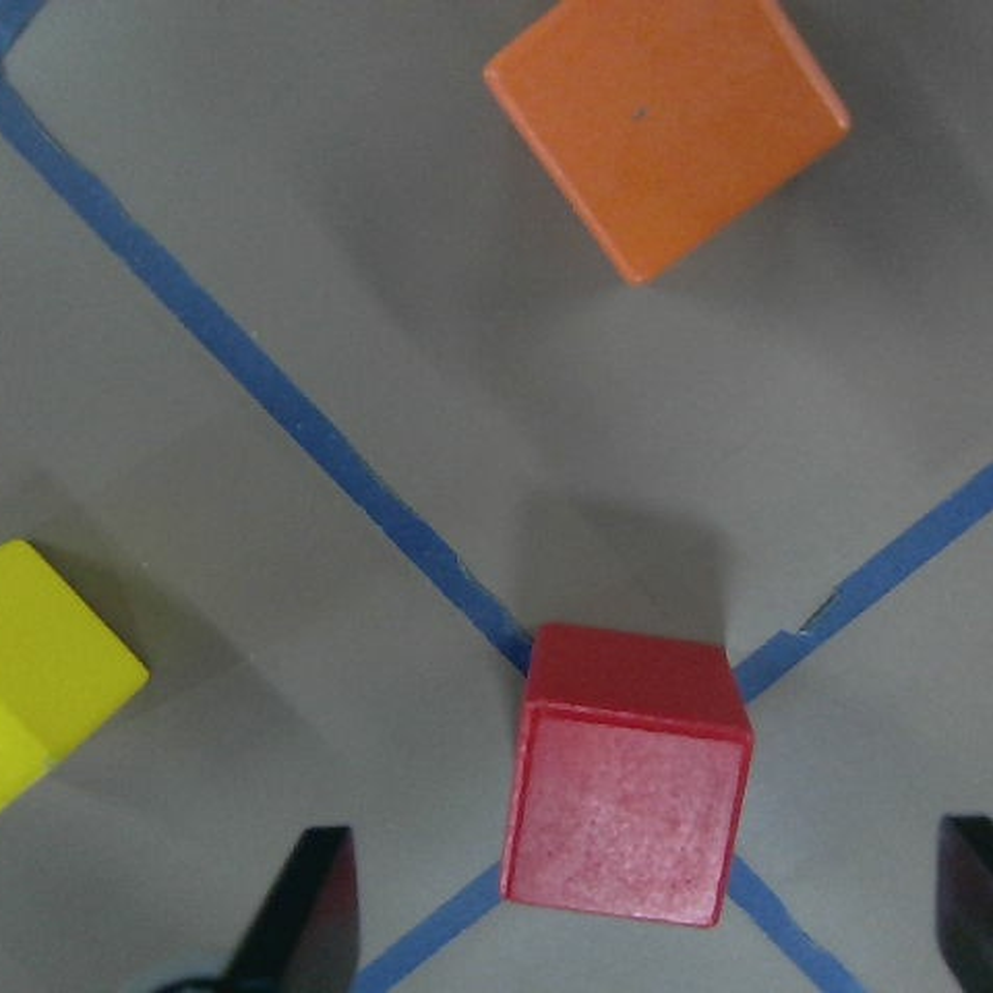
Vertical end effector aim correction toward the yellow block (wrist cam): Up
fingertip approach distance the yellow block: 5.7 centimeters
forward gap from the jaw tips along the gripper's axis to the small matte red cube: 4.3 centimeters
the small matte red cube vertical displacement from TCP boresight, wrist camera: Up by 0.3 centimeters
